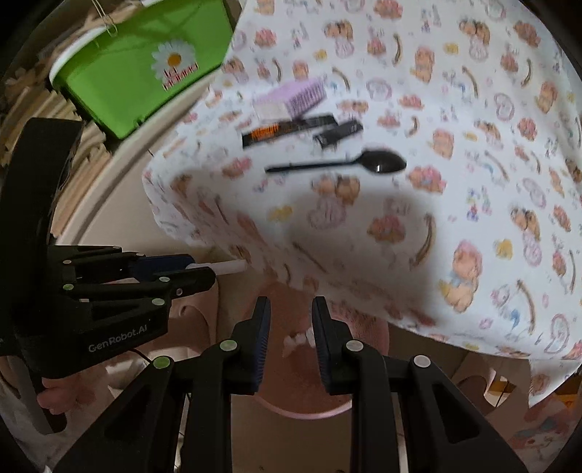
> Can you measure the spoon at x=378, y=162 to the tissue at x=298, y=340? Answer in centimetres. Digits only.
45.3
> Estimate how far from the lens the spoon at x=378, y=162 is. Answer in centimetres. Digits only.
15.9
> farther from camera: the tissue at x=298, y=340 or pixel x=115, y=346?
tissue at x=298, y=340
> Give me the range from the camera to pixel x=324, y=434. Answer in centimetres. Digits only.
38.6
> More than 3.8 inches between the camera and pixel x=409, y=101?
yes
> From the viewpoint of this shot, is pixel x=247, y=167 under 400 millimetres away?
yes
